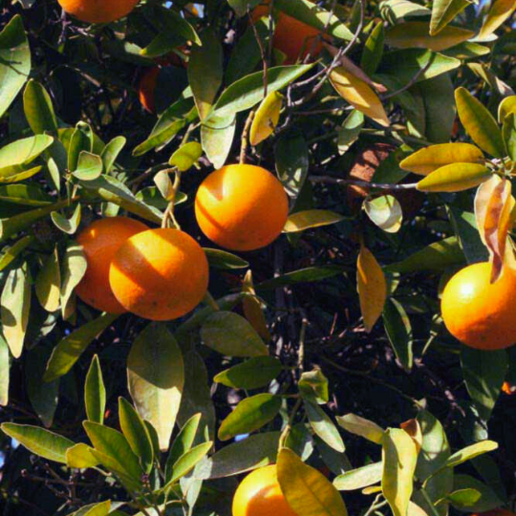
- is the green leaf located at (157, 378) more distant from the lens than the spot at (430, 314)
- Nope
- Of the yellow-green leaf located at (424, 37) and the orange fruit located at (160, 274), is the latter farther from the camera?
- Nope
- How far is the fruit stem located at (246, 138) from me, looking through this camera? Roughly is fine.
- 106 centimeters
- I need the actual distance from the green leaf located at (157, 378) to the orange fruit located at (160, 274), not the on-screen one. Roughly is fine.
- 11 centimeters
